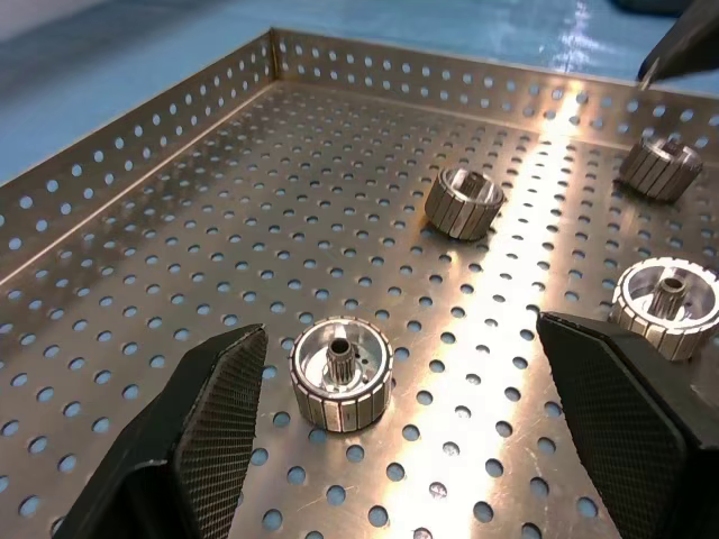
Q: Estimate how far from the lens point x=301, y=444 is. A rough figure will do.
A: 153 mm
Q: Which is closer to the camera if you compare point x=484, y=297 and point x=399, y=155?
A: point x=484, y=297
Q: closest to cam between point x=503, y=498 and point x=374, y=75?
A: point x=503, y=498
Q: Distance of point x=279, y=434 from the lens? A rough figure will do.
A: 155 mm
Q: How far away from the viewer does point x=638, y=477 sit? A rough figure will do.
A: 68 mm
